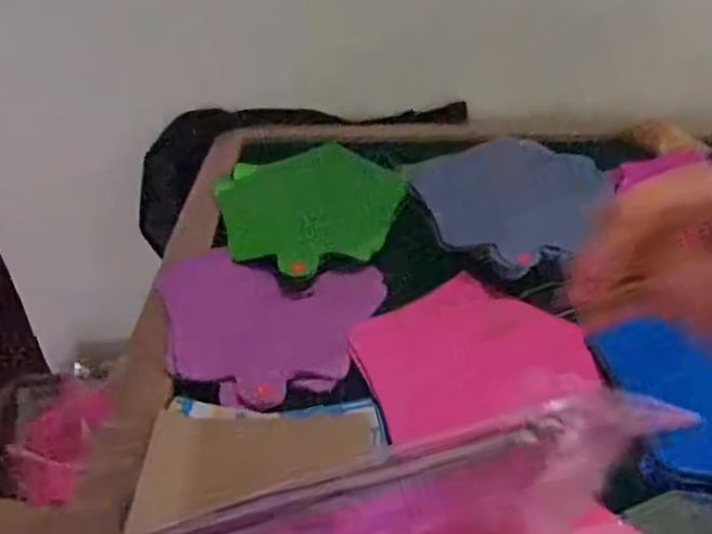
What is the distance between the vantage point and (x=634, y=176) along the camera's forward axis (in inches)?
38.45

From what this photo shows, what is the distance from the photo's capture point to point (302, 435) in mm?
557

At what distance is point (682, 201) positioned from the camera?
0.811 feet

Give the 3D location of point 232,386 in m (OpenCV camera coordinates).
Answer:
(-0.115, 0.111, 0.610)

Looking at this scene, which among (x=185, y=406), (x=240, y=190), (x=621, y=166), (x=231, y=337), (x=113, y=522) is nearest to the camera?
(x=113, y=522)

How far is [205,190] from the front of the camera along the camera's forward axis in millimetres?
878

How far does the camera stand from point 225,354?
638 mm

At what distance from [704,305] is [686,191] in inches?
1.87

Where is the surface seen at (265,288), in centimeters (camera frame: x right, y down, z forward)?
(-9.8, 2.3, 70.8)

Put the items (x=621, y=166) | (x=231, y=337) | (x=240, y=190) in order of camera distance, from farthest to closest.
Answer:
(x=621, y=166) > (x=240, y=190) > (x=231, y=337)

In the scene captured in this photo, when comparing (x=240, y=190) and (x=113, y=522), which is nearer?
(x=113, y=522)

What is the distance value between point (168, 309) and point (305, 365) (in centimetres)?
16.1

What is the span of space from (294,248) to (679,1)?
1.641 metres

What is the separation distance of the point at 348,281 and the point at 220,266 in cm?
14.6

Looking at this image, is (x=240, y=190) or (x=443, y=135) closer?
(x=240, y=190)

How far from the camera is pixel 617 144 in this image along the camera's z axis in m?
0.980

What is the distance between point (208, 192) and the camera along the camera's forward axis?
872 mm

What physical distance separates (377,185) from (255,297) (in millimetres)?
258

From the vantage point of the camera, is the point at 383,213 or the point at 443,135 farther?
the point at 443,135

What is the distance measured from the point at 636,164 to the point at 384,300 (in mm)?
495

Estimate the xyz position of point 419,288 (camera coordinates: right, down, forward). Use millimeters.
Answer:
(68, 23, 724)

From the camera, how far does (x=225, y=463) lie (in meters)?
0.524

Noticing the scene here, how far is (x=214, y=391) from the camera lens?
1.985 ft
